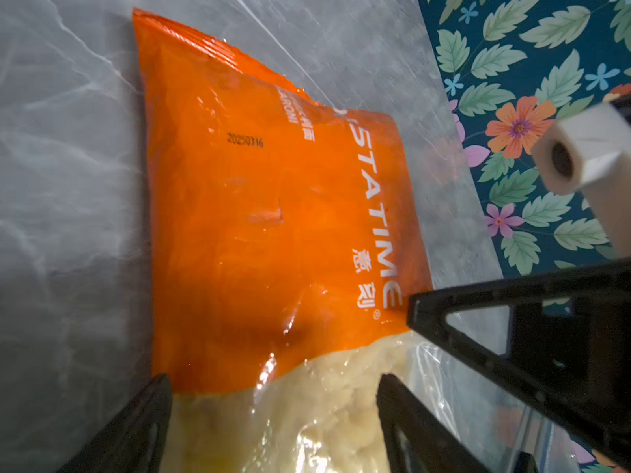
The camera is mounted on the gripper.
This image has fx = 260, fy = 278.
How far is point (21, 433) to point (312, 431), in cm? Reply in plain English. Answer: A string stretched from point (21, 433) to point (312, 431) would measure 10.8 cm.
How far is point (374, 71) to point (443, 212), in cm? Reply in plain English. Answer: A string stretched from point (374, 71) to point (443, 212) would measure 17.9 cm.
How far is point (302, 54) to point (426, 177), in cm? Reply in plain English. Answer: A string stretched from point (302, 54) to point (426, 177) would measure 20.5 cm.
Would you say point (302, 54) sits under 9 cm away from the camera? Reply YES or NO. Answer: NO
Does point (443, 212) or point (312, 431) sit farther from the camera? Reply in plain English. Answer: As for point (443, 212) and point (312, 431), the farther away is point (443, 212).
